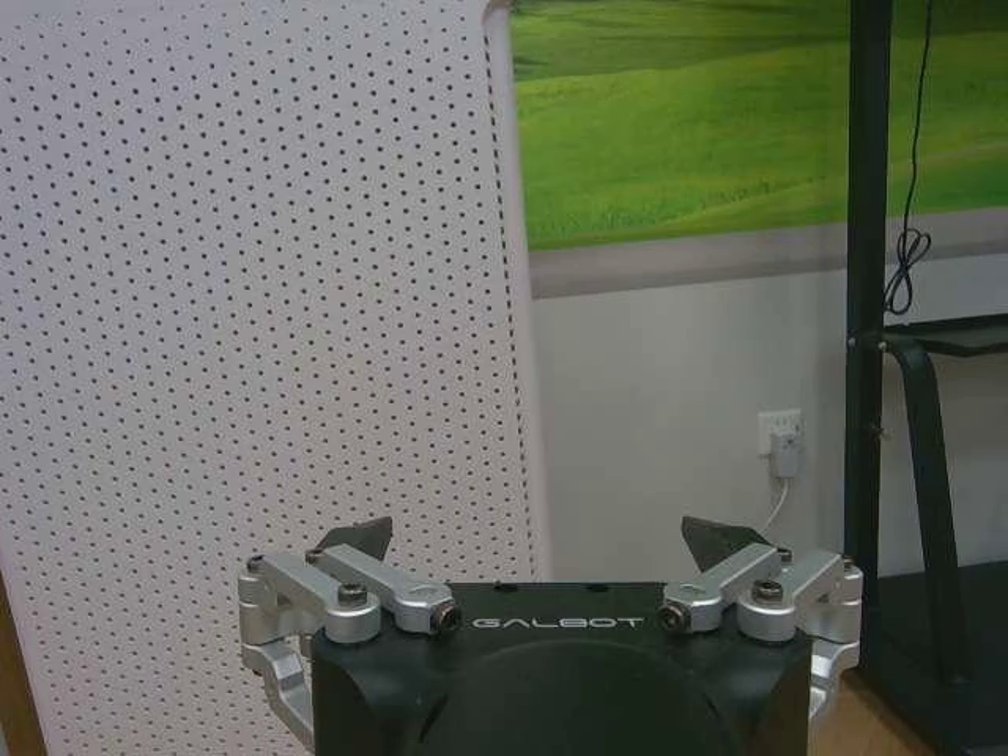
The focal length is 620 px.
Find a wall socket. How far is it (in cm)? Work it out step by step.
Pixel: (781, 421)
Edges: (759, 434), (802, 430)
Apparent size = sqrt((802 - 759)^2 + (434 - 430)^2) = 43 px
Physical size: about 8.2 cm
Distance from the camera = focal length * physical size / apparent size = 620 * 8.2 / 43 = 118.2 cm
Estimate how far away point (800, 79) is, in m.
1.081
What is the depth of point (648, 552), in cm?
123.4
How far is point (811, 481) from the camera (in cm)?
122.3
